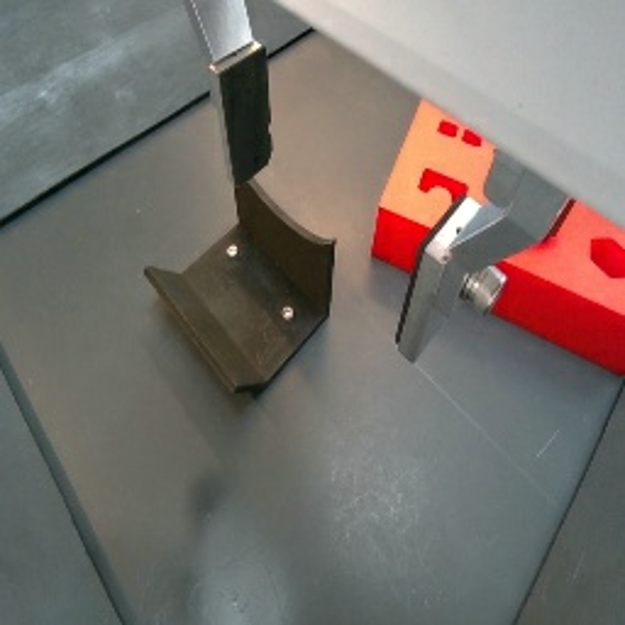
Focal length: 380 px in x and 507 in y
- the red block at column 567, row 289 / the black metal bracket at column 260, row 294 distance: 252 millimetres.
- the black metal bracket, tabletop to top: 60 millimetres.
